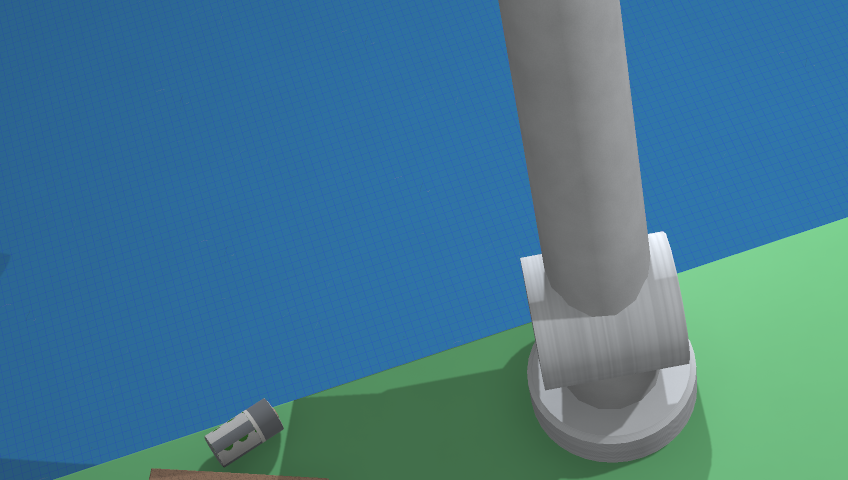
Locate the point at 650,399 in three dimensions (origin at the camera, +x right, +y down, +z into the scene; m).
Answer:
(0.152, 0.107, 1.345)

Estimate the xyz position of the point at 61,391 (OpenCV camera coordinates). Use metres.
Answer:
(-0.401, 0.167, 2.210)

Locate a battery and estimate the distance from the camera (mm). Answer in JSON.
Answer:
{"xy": [244, 432], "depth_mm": 1386}

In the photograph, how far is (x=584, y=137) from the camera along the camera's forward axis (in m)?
1.160

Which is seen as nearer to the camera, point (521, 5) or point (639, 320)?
point (521, 5)

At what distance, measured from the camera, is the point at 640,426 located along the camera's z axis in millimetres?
1335

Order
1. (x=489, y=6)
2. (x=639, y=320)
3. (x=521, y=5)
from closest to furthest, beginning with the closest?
(x=521, y=5) < (x=639, y=320) < (x=489, y=6)

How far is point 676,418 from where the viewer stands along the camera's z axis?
1342 millimetres

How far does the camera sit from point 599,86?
1140 millimetres

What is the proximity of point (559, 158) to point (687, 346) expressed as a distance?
0.175 m

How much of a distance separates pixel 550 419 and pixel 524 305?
84.1cm

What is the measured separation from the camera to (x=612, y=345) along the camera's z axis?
4.150 feet

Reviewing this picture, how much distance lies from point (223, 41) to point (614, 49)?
137.7cm

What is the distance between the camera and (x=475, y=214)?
7.430 ft

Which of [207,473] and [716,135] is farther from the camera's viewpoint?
[716,135]

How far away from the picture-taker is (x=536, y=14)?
3.616 ft

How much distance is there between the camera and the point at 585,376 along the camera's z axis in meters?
1.284

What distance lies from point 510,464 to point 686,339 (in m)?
0.175
